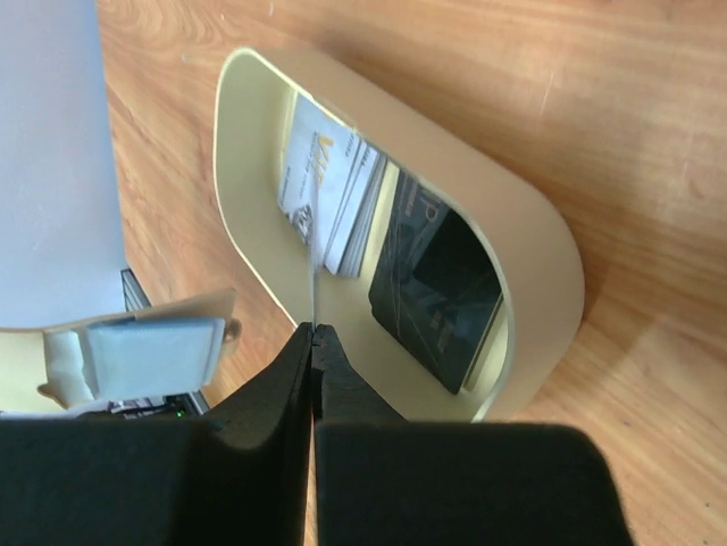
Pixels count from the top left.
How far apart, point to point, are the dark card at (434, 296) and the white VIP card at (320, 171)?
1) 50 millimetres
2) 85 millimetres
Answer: 2)
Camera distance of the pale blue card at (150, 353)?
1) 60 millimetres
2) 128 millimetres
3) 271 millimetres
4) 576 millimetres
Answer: 3)
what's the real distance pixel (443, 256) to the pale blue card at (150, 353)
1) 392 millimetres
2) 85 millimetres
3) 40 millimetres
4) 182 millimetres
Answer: 4)
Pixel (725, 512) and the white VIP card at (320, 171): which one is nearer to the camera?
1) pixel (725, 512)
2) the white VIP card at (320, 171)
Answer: 1)
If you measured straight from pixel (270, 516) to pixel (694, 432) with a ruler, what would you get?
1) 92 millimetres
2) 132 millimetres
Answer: 2)
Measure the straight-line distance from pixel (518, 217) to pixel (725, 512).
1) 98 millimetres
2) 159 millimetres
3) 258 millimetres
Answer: 1)
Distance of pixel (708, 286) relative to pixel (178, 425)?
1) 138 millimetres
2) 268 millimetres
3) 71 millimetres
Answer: 1)
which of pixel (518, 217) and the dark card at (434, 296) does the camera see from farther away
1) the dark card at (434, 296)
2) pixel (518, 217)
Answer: 1)
